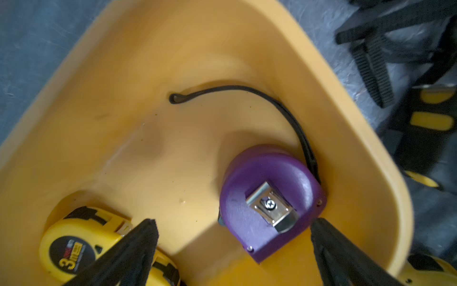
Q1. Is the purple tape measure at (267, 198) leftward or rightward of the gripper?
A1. right

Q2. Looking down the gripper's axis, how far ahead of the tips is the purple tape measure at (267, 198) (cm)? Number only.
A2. 1.3

